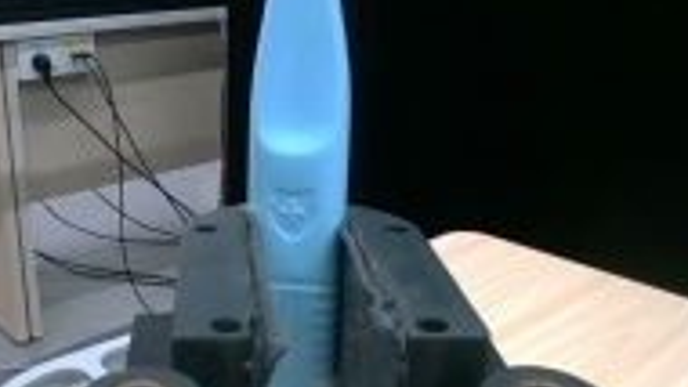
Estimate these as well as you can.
- what depth is the point at (226, 121) at
- Roughly 1.57 metres.
- what depth is the point at (302, 81) at
- Roughly 0.09 metres.
- what depth is the point at (291, 207) at
- Roughly 0.10 metres.
- what depth is the point at (153, 1) at
- Roughly 1.16 metres.
- what depth is the point at (505, 222) at
- Roughly 1.36 metres.
- what depth is the point at (139, 175) at
- Roughly 1.71 metres.
- Between the point at (291, 207) and the point at (226, 121), what's the distance?
- Roughly 1.49 metres.
